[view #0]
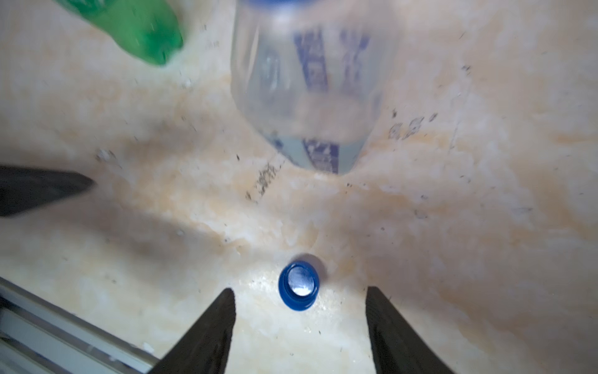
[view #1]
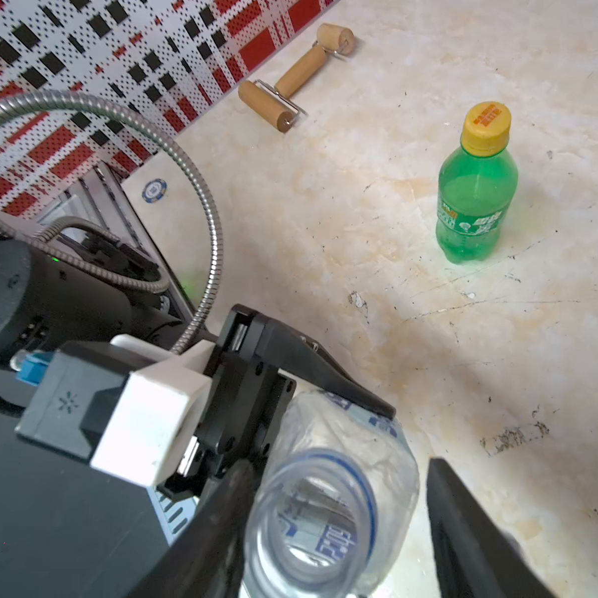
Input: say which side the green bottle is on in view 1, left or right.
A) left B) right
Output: B)
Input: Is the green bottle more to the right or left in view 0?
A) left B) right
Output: A)
